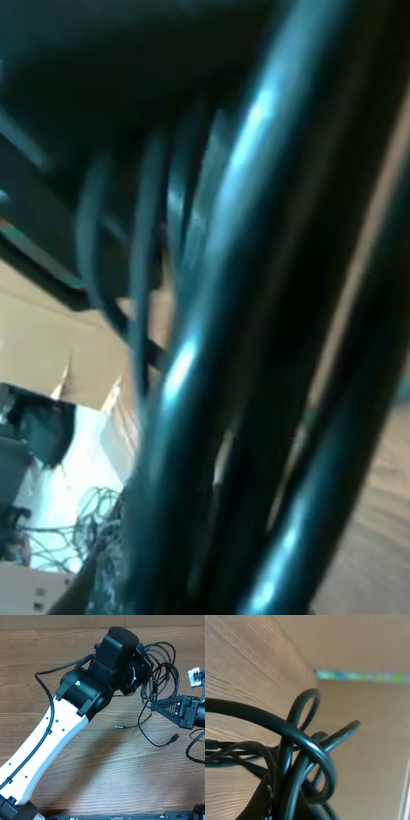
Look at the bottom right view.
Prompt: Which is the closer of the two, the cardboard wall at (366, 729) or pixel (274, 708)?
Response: Pixel (274, 708), it seems.

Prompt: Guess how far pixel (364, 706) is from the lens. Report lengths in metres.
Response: Close to 0.811 m.

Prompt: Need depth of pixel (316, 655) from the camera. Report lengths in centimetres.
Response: Close to 73.7 cm.

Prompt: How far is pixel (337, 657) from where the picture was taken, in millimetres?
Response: It's about 724 mm away.

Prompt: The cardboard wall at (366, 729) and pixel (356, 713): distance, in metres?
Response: The distance is about 0.079 m.

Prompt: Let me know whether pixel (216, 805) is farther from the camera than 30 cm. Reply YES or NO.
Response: YES

